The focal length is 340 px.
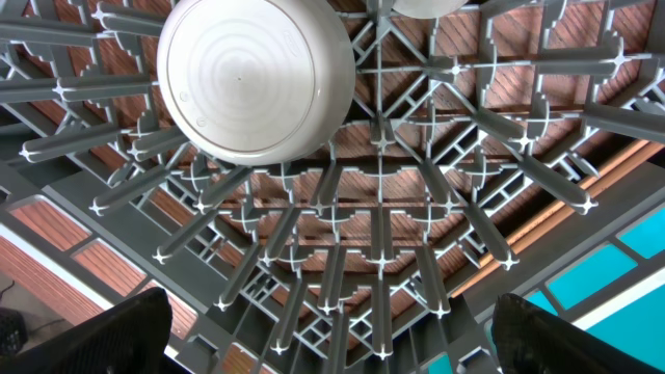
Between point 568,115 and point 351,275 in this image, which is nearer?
point 568,115

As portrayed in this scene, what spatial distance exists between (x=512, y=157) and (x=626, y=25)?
0.111 metres

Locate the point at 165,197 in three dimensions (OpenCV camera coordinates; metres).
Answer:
(-0.155, 0.009, 0.311)

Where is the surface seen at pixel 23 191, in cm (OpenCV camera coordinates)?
(-23.4, 0.3, 25.1)

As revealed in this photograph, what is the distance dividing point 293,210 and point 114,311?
208 millimetres

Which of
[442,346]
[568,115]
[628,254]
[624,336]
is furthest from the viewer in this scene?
[624,336]

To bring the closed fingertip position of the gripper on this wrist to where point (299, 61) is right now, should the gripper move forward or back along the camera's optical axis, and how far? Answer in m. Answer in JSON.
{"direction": "forward", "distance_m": 0.076}

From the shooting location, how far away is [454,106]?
0.826 ft

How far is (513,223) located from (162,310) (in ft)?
0.895

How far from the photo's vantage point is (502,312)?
91 millimetres

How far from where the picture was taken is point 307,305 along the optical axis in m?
0.329

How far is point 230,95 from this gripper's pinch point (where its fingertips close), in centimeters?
13.2

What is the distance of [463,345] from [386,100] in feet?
0.633

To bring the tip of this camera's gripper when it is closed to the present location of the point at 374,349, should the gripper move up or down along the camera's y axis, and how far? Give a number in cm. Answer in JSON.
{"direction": "down", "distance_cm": 8.8}

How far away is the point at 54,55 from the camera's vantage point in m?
0.263

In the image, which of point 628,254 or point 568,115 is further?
point 568,115

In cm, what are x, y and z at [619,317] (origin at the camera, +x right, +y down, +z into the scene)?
(26.4, 11.9, 30.8)

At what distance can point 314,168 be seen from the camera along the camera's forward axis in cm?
27.3

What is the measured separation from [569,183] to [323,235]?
0.621 ft

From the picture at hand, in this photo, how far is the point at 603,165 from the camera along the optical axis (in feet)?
0.793

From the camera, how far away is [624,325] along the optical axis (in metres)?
0.310

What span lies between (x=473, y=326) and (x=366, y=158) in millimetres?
153

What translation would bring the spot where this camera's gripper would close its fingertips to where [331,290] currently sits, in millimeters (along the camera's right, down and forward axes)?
(0, 42, 153)

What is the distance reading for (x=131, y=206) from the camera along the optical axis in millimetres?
303

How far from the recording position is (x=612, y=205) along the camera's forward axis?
0.748ft

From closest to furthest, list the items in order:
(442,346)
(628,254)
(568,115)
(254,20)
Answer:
(254,20), (628,254), (568,115), (442,346)

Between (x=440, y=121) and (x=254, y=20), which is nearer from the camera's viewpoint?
(x=254, y=20)
